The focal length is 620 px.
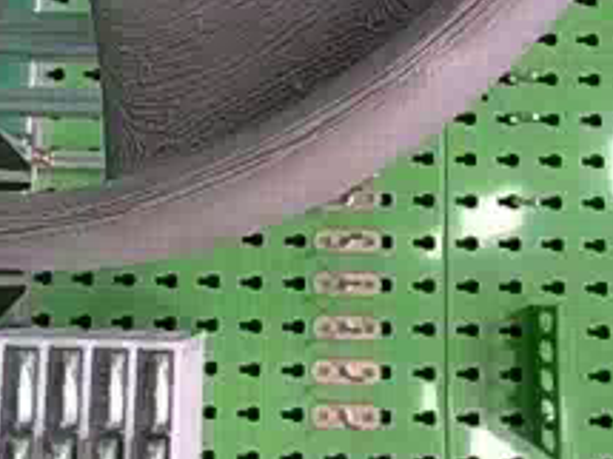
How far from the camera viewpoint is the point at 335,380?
70.2 centimetres

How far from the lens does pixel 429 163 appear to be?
0.741 m

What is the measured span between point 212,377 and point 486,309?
323 millimetres

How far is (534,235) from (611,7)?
0.975 feet

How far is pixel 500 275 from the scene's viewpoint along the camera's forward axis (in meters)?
0.722

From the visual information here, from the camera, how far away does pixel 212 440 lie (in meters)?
0.691

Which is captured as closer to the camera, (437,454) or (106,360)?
(106,360)

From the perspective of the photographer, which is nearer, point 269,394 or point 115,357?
point 115,357

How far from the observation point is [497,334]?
2.345 feet

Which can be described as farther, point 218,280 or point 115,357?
point 218,280

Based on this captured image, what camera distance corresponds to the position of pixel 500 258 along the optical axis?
72.5 cm

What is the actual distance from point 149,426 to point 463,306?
374 mm

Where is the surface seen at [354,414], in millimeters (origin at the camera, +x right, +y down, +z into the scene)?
(54, 209, 698)

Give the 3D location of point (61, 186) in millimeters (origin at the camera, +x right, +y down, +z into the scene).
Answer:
(-295, -51, 725)

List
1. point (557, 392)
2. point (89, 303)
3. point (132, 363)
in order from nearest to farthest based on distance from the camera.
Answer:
point (132, 363) < point (557, 392) < point (89, 303)

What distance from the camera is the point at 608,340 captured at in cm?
71.6

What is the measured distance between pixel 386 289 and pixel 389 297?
0.023 metres

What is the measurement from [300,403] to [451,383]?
0.173 m

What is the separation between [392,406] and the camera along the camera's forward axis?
70.0cm

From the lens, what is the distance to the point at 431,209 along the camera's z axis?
72.8 cm

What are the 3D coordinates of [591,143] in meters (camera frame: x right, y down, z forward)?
(0.335, -0.101, 0.742)

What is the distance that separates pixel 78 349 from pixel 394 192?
390mm

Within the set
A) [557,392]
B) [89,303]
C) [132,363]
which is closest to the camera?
[132,363]
